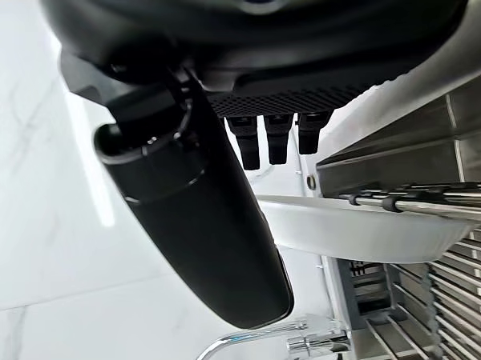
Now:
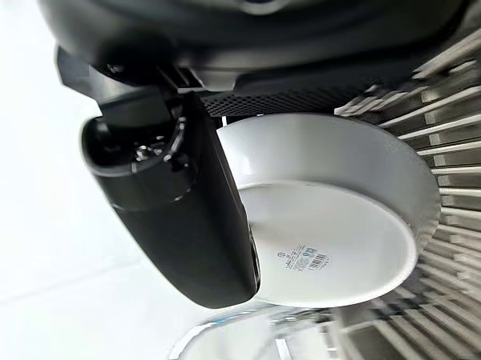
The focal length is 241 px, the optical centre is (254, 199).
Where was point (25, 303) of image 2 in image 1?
[67, 305]
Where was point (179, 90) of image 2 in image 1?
on the gripper
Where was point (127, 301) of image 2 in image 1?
[155, 310]
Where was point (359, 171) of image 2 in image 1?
[372, 253]
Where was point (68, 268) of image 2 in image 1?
[107, 276]
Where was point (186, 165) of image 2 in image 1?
on the gripper
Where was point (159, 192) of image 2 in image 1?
on the gripper
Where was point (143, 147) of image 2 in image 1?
on the gripper
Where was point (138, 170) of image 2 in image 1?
on the gripper
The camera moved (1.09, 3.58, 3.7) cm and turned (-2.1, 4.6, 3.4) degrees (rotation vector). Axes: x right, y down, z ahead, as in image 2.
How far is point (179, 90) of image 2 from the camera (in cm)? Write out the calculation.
Same point in image 1: it moves with the camera, so can't triangulate
Estimated depth ≈ 5.5 cm
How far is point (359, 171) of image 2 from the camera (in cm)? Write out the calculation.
Same point in image 1: (372, 253)
Lens distortion: small
With the camera's turn undone = (372, 253) rotated by (2.1, -4.6, -3.4) degrees = (351, 236)
Shift in y = 236 − 171 = 65 px
Pixels from centre = 236 − 199 = 37 px
Depth = (focal length × move down − pixels from centre × move ahead) ÷ shift = (241 × 3.58 − 37 × 3.7) ÷ 65 = (862.78 − 136.9) ÷ 65 = 725.88 ÷ 65 = 11.2 cm
